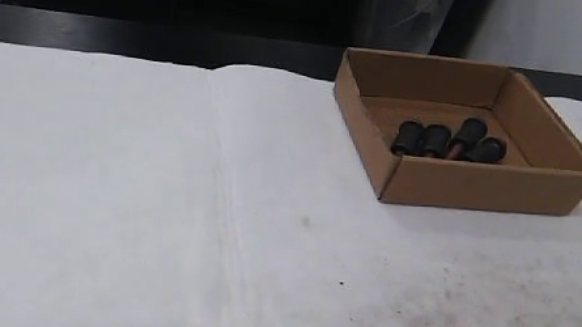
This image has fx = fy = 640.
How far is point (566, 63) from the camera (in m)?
1.19
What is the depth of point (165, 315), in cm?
34.5
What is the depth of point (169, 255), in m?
0.38
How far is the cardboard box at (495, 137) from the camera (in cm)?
47.7
